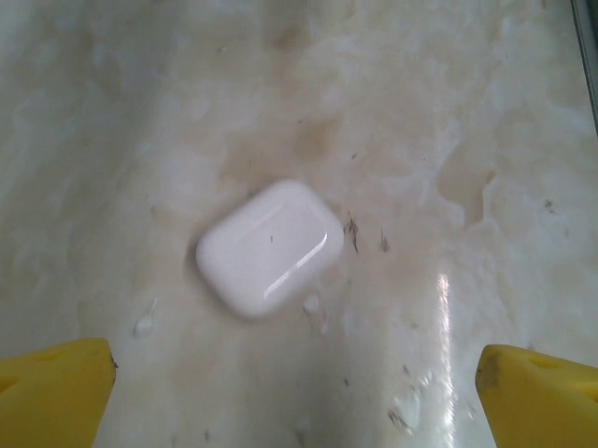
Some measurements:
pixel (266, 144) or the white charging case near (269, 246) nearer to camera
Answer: white charging case near (269, 246)
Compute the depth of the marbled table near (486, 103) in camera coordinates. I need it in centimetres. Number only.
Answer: 20.1
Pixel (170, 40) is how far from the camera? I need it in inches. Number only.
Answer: 8.2
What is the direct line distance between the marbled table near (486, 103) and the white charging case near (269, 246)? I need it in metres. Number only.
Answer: 0.148
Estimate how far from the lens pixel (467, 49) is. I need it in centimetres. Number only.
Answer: 21.3
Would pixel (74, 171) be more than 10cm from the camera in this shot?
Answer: Yes.
